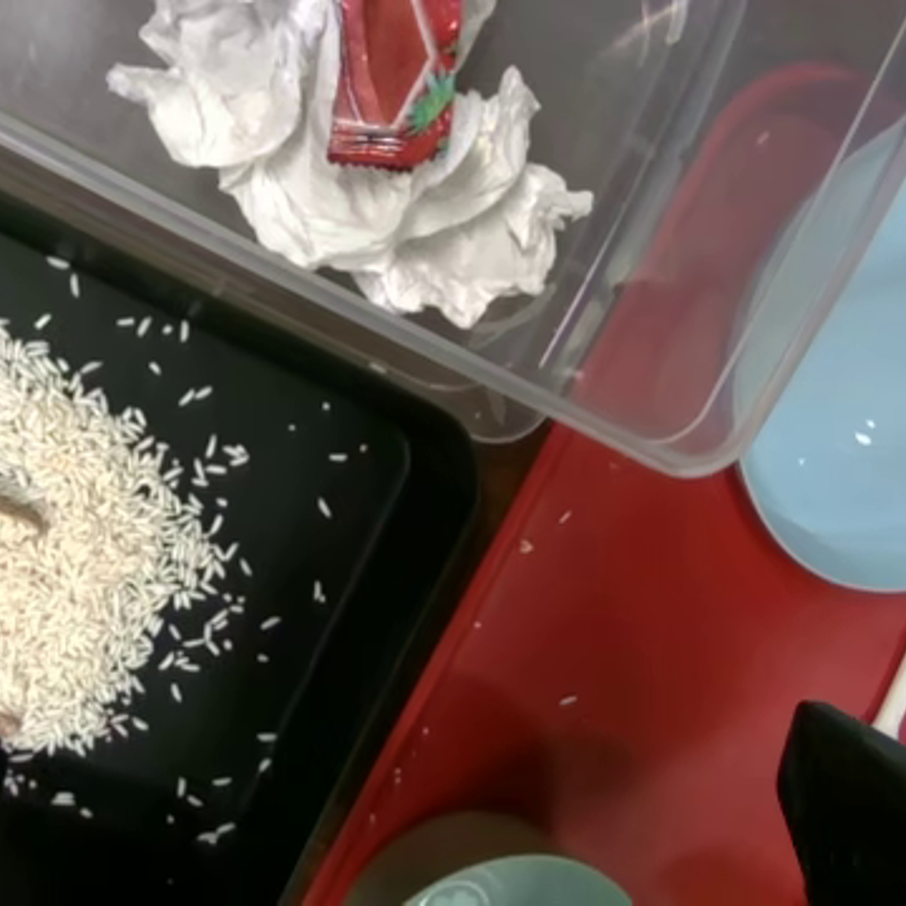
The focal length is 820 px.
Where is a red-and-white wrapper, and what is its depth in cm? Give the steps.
Location: (396, 74)
Edges: (341, 78), (452, 88)
Size in pixels = sqrt((452 - 341)^2 + (88 - 78)^2) = 111 px
Physical size ≈ 2.9 cm
Depth = focal length * physical size / size in pixels = 820 * 2.9 / 111 = 21.4 cm
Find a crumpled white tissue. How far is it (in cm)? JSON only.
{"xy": [338, 187], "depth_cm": 21.8}
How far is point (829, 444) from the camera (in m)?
0.320
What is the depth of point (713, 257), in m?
0.258
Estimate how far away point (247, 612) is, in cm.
27.3
